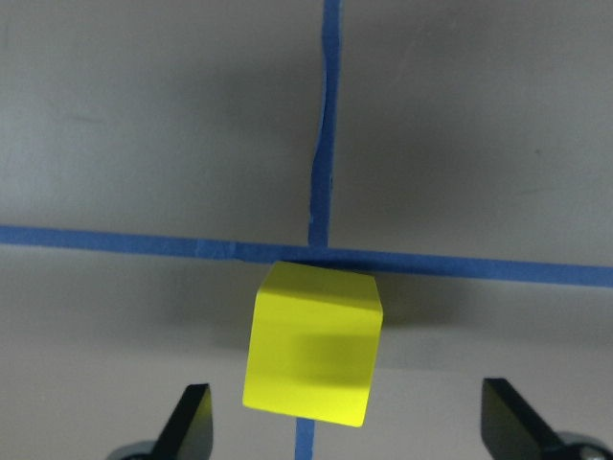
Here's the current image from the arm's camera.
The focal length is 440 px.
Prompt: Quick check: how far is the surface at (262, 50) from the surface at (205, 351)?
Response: About 6.0 in

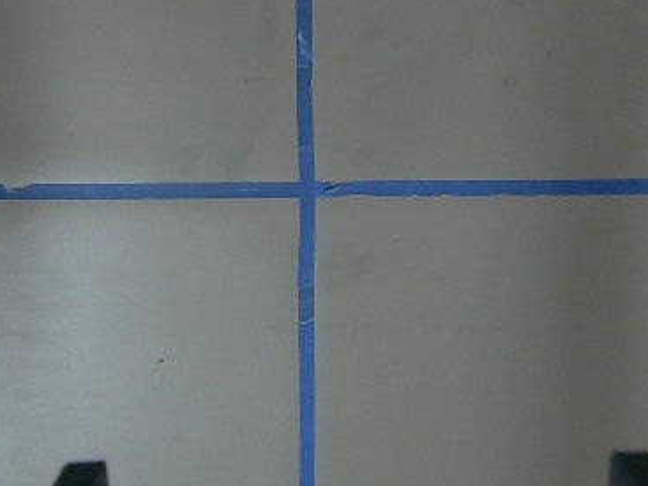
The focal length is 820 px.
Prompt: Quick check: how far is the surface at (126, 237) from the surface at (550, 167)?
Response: About 10.6 in

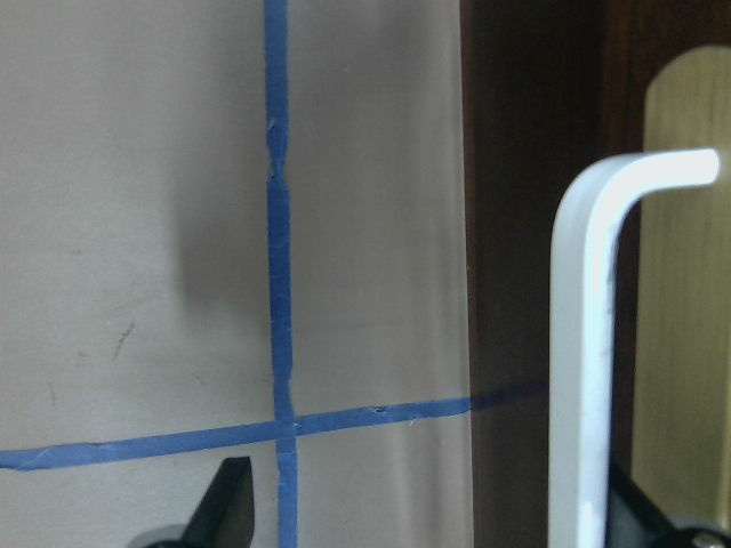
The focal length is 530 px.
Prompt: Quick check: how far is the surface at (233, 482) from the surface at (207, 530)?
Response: About 0.7 in

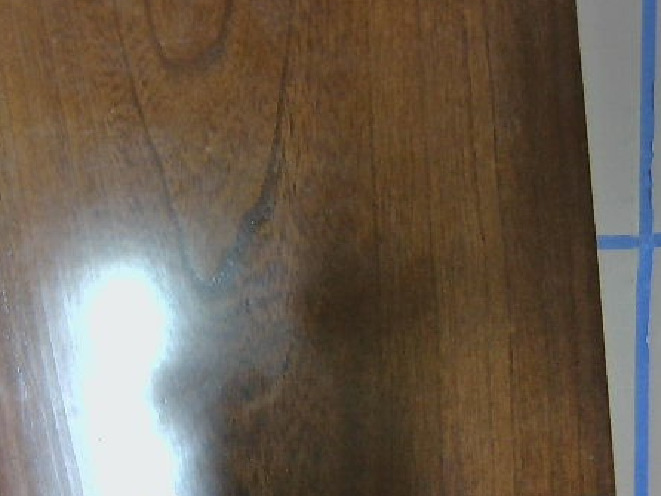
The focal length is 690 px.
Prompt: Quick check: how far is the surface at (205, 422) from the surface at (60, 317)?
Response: About 2.9 in

